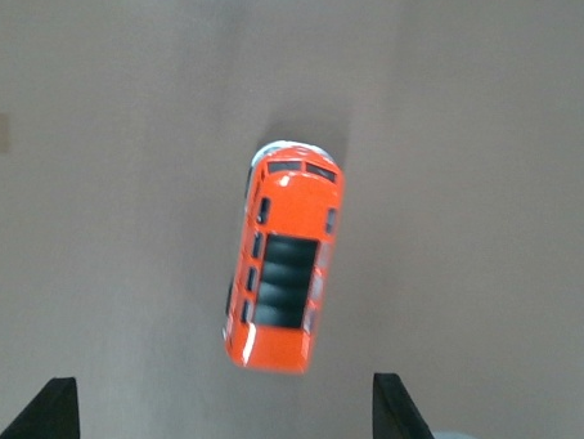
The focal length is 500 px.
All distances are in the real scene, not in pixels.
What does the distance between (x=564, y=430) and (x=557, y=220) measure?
0.148 meters

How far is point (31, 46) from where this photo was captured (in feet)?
0.850

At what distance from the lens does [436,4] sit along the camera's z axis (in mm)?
280

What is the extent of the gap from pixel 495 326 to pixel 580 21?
19.0 centimetres

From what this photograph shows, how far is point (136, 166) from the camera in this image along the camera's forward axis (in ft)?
0.923

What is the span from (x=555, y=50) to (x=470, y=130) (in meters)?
0.066

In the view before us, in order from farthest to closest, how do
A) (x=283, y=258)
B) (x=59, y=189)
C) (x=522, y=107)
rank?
(x=522, y=107)
(x=59, y=189)
(x=283, y=258)

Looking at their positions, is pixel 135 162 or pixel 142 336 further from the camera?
pixel 142 336

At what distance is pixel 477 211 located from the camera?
12.27 inches

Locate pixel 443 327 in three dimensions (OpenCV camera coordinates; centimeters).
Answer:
(9.6, 6.9, 32.7)

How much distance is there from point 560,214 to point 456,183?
0.071 m

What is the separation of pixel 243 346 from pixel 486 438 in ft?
0.638

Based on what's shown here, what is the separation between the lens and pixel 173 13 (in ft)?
0.867

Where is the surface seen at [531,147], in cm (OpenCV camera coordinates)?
(14.4, -4.4, 30.6)

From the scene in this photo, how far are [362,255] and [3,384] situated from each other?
0.236 metres

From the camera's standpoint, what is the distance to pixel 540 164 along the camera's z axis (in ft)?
1.015

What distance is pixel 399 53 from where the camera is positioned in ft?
0.932

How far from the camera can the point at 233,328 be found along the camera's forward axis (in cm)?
26.9

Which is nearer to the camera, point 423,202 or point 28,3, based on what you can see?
point 28,3

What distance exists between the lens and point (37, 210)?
0.918 ft

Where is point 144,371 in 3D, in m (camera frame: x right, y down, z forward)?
(-0.092, 0.095, 0.310)

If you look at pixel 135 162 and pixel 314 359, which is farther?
pixel 314 359

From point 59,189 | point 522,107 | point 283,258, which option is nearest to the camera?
point 283,258
